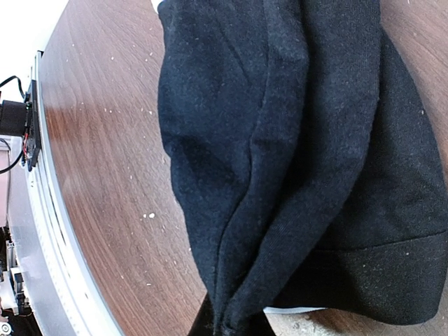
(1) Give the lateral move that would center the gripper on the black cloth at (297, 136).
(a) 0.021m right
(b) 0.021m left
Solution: a
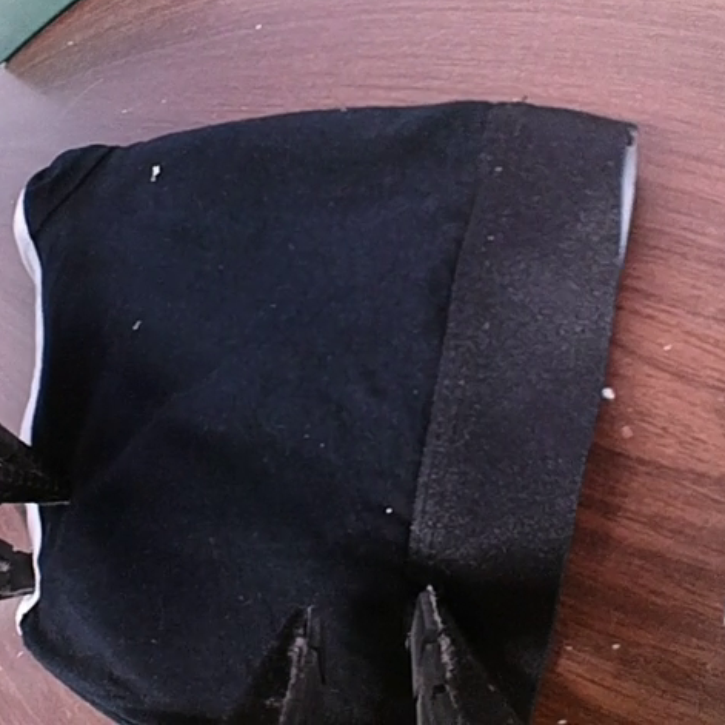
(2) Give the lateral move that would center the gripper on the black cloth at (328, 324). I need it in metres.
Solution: 0.010m left
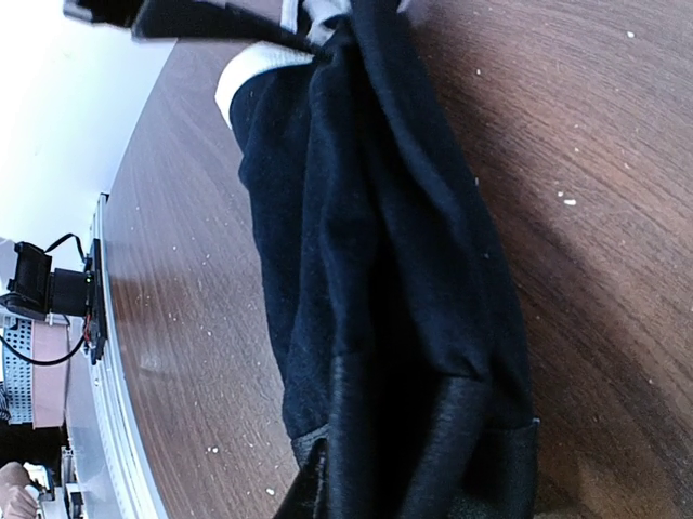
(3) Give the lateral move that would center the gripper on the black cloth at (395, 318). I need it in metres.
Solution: 0.009m right
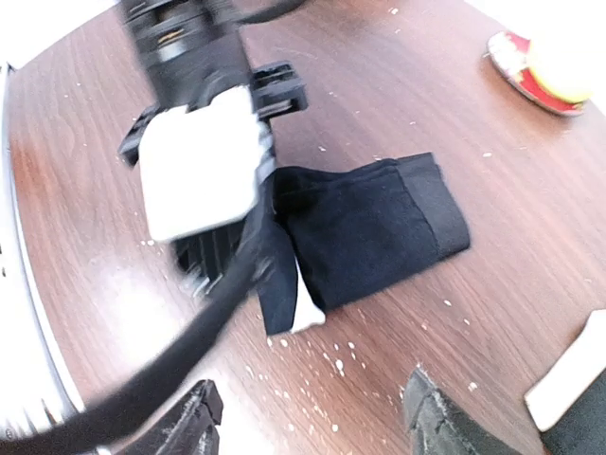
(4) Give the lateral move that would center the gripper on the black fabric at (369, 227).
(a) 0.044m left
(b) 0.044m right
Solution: b
